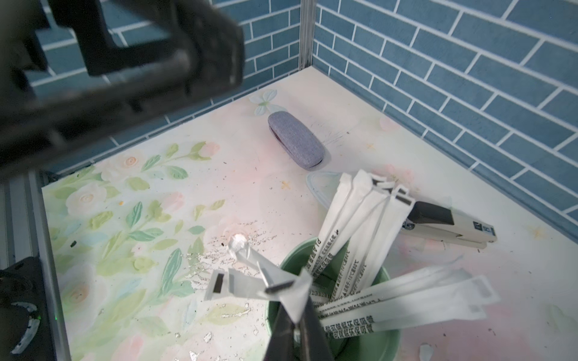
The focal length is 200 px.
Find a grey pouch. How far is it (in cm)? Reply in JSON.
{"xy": [303, 147], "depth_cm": 41.3}
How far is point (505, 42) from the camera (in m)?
0.341
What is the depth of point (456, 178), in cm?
42.9
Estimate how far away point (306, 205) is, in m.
0.384
